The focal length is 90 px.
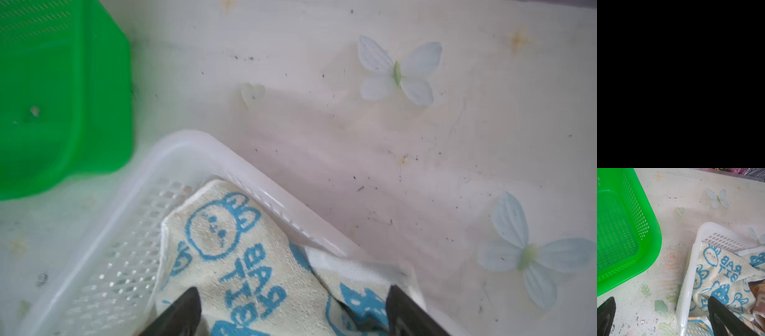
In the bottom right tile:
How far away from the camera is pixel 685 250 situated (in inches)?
12.29

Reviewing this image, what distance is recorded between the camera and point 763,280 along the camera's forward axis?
366 millimetres

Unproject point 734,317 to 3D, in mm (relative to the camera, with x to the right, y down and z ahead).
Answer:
(37, 43, 77)

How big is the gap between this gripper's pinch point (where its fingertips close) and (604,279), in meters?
0.114

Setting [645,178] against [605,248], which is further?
[645,178]

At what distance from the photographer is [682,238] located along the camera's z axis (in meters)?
0.314

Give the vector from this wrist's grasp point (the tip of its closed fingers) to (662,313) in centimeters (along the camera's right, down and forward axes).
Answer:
(-3.1, 10.6, 16.0)

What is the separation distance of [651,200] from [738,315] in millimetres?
393

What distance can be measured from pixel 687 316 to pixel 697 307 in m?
0.101

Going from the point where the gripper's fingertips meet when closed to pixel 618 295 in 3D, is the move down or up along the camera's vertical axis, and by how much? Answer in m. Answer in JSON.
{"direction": "down", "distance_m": 0.052}

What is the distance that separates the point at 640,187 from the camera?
175 millimetres

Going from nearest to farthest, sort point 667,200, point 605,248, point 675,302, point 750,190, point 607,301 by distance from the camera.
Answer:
point 607,301 → point 605,248 → point 675,302 → point 667,200 → point 750,190

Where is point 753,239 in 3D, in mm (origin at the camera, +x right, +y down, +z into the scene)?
(295, -52, 462)

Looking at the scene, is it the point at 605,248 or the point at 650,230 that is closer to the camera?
the point at 650,230

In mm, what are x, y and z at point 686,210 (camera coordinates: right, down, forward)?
(15, -136, 336)

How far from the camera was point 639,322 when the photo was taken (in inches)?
8.87

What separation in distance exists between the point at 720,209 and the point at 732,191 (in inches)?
4.73

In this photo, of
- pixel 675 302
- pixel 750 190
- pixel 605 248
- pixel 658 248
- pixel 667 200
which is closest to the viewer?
pixel 658 248

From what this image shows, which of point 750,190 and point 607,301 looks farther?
point 750,190

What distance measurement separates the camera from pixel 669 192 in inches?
12.47

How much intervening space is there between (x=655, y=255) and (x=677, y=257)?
0.129m

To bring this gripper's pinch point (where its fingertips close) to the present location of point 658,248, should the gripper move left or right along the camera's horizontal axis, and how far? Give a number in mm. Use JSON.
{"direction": "left", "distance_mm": 24}

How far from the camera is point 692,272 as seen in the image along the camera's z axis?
0.190 meters

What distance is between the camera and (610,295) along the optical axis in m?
0.203

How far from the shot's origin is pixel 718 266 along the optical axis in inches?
10.53

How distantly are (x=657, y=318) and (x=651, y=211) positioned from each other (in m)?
0.248

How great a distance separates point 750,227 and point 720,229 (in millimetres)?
304
